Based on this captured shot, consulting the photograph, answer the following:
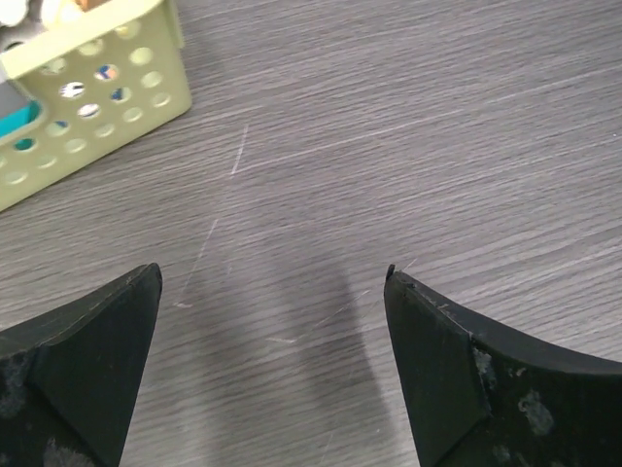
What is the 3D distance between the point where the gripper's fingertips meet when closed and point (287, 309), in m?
0.04

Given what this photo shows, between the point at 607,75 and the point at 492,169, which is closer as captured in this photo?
the point at 492,169

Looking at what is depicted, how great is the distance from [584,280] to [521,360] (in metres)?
0.16

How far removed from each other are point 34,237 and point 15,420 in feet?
0.51

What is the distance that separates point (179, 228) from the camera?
0.650 ft

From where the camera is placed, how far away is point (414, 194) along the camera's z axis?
0.21 meters

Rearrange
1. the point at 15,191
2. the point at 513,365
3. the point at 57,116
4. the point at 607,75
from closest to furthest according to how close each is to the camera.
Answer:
1. the point at 513,365
2. the point at 57,116
3. the point at 15,191
4. the point at 607,75

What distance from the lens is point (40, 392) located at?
0.07 metres

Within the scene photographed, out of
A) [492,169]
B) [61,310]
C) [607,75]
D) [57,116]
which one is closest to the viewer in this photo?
[61,310]

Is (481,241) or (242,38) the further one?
(242,38)

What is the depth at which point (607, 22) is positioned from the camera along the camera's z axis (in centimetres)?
25.2

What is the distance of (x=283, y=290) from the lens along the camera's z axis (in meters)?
0.19

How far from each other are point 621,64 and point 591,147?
0.06 meters

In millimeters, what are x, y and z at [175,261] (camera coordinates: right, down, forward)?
(-64, 13, 193)

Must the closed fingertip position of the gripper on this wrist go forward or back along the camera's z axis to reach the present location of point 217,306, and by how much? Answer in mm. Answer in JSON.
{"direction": "forward", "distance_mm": 39}

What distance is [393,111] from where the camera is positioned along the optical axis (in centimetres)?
22.5

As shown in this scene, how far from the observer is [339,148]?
216 mm

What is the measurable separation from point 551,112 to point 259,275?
176 mm

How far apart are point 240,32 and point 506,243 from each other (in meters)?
0.18

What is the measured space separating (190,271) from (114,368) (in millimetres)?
86

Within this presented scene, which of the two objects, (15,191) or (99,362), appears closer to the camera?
(99,362)

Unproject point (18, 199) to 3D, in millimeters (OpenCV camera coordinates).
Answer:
(-138, -16, 187)

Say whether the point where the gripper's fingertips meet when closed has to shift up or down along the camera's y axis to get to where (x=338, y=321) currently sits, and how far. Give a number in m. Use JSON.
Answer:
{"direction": "down", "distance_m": 0.022}

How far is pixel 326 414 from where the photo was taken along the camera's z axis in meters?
0.18

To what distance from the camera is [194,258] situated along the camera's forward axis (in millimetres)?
194

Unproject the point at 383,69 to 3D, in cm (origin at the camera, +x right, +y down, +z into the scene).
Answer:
(3.9, -9.0, 23.3)

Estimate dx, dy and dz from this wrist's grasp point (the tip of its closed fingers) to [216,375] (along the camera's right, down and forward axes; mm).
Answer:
(-26, 44, 30)
